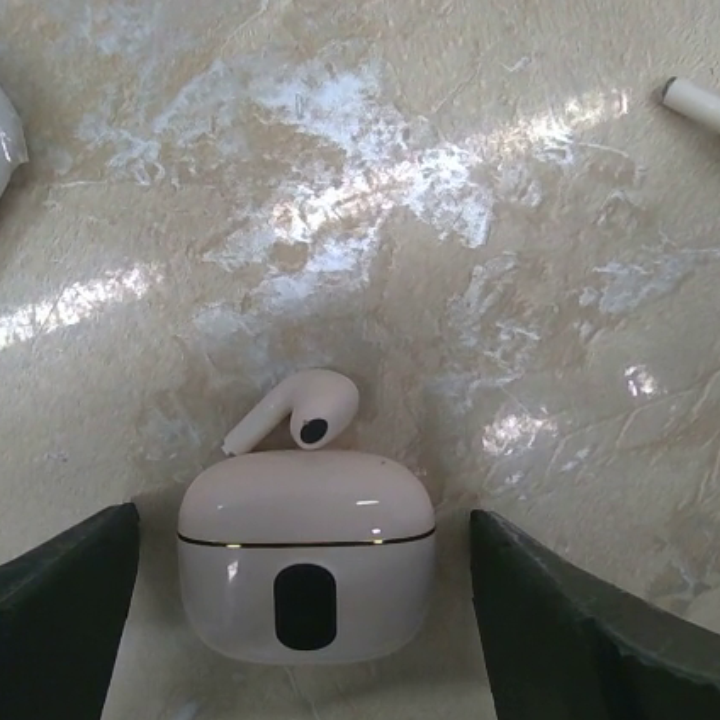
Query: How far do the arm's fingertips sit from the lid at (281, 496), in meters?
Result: 0.022 meters
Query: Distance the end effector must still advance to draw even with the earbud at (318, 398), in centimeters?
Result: 1.1 centimeters
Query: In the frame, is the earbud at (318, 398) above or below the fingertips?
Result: above
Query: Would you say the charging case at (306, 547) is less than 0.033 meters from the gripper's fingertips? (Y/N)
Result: Y
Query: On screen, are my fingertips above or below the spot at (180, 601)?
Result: above
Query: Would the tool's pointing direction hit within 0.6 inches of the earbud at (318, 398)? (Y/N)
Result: N
